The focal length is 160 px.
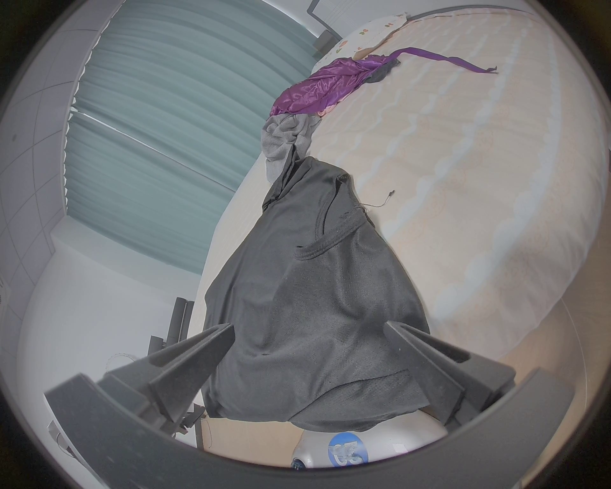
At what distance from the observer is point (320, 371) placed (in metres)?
0.13

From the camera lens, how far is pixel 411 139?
0.488ft

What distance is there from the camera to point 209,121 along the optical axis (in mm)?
1153

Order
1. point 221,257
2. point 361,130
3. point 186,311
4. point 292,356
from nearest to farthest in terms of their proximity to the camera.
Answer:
point 292,356, point 361,130, point 221,257, point 186,311

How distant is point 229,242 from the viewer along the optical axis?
64.3 centimetres

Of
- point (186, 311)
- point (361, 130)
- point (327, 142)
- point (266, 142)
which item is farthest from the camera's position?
point (186, 311)

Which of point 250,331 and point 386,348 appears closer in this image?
point 386,348

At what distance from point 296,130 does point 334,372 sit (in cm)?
49.6

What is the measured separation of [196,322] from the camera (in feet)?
2.18

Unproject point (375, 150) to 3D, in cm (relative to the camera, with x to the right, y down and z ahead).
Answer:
(9.2, -12.4, 19.0)

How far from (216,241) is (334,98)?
102.9 centimetres

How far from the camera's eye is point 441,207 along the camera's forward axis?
10.6cm

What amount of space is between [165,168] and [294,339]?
2.06 metres

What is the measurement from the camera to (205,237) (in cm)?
202.5

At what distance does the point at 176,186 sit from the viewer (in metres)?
1.48

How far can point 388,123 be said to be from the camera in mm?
189

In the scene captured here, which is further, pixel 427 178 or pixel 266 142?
pixel 266 142

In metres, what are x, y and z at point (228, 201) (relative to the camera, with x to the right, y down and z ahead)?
(-0.876, -0.490, 1.743)

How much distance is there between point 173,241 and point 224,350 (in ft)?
8.56

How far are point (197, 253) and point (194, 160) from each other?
54.26 inches

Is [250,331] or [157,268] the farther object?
[157,268]

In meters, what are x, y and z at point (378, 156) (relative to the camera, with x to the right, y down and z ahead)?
(0.092, -0.110, 0.182)

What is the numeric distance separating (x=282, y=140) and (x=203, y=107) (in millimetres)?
1437
